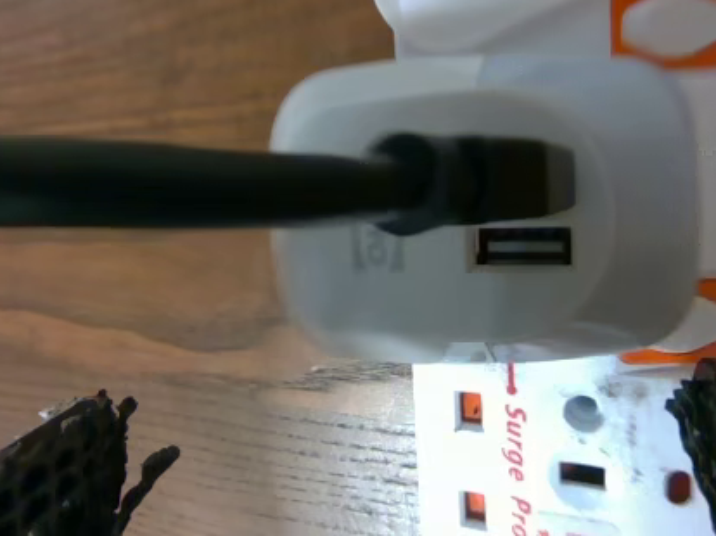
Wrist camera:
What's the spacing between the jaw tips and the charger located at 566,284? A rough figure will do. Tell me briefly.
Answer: Around 41 mm to the charger located at 566,284.
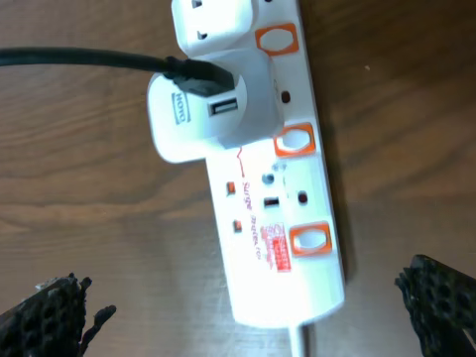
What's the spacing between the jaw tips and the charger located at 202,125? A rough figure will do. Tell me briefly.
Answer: Around 84 mm to the charger located at 202,125.
